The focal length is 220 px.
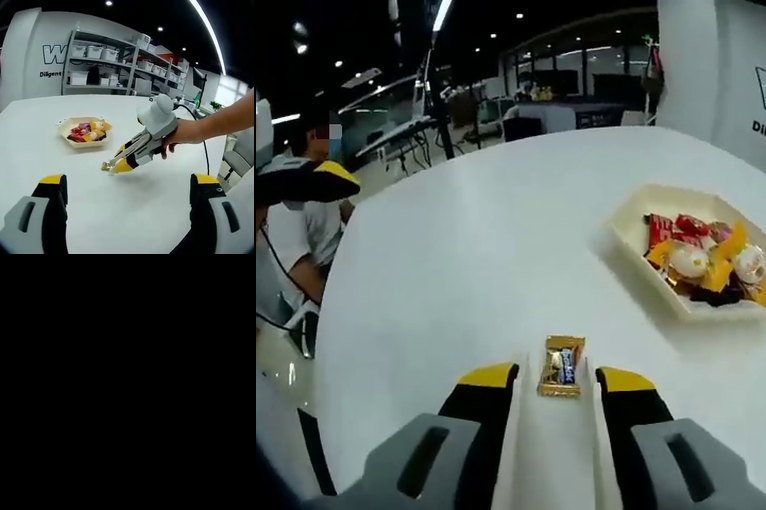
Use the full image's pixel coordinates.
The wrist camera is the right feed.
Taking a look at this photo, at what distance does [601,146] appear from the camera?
1.579 feet

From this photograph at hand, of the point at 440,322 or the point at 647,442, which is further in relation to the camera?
the point at 440,322

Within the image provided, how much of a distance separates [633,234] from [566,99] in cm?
252.0

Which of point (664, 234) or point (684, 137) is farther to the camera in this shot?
point (684, 137)

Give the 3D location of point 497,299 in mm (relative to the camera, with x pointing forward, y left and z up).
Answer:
(190, 12, -38)

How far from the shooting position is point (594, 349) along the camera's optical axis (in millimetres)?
139

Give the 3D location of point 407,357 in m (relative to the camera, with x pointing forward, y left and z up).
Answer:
(0.161, 0.091, -0.083)

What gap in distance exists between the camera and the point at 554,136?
1.935 feet

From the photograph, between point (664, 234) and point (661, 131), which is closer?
point (664, 234)

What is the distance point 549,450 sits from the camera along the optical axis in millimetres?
95

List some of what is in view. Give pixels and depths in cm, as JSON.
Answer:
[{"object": "small gold-wrapped candy", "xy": [561, 366], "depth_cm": 13.2}, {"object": "big white table", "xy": [466, 244], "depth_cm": 25.6}]

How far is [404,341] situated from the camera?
173mm

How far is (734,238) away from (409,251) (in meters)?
0.361

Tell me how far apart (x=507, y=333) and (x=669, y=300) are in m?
0.124

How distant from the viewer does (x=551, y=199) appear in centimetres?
30.2

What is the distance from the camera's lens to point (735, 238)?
125 mm

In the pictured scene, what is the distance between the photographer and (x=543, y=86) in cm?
206.8

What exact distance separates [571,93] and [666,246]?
299.6 cm
